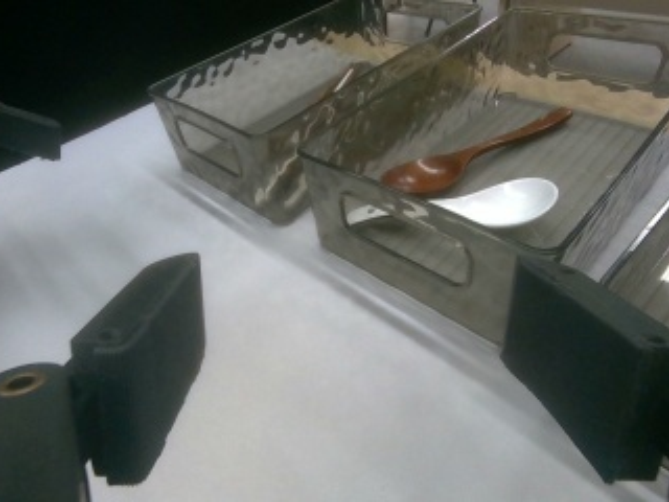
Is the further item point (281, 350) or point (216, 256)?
point (216, 256)

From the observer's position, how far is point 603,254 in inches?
11.00

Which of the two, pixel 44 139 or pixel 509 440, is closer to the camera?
pixel 509 440

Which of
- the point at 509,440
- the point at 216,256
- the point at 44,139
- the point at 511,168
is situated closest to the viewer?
the point at 509,440

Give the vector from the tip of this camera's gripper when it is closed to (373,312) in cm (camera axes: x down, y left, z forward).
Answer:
(3.0, -1.9, 15.8)

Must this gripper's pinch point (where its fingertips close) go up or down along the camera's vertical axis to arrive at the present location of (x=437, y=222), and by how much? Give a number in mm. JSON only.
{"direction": "up", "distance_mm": 20}

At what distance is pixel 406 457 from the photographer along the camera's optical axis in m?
0.209

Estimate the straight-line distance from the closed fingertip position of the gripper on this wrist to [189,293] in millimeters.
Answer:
45

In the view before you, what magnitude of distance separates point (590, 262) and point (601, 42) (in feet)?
0.685

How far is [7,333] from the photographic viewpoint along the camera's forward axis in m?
0.291

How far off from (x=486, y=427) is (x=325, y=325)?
0.331ft

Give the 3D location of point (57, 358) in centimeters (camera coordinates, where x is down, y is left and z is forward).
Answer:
(6.6, 17.1, 27.1)

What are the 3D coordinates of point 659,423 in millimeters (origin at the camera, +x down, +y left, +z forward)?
(24, -45, 65)

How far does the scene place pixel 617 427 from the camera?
67 mm

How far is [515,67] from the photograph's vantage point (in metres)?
0.418

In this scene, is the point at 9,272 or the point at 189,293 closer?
the point at 189,293

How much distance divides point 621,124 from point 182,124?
353 millimetres

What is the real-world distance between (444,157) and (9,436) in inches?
12.88

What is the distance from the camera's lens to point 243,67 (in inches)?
16.85

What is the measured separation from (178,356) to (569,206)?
1.009ft

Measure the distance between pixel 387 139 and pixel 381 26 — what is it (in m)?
0.222

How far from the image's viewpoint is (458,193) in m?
0.337

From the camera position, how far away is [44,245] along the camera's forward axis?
35.5 centimetres

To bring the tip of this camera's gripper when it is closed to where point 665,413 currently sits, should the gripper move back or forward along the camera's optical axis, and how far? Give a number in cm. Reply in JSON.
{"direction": "back", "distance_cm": 4.9}

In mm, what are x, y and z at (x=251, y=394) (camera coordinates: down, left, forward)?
(76, 44, 240)

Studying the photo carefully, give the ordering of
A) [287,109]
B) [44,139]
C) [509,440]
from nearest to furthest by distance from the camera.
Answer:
[509,440], [44,139], [287,109]

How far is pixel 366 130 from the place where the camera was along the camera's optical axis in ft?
1.035
